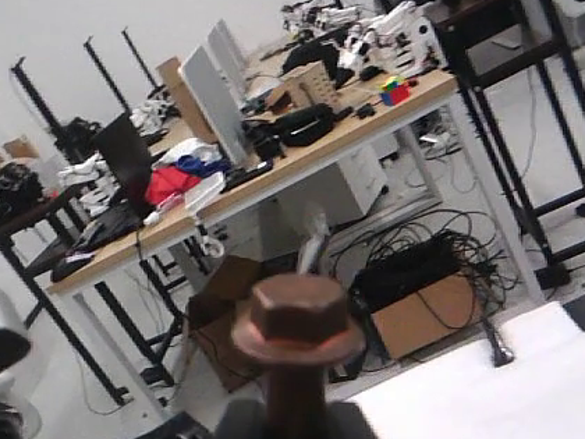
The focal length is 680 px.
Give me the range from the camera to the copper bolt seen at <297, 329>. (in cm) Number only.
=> 10.1
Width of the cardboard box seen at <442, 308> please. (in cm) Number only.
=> 15.6
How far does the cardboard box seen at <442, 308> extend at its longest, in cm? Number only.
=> 29.9
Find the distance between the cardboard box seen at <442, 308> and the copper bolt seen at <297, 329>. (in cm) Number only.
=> 197.0
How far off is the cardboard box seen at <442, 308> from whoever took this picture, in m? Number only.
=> 2.020
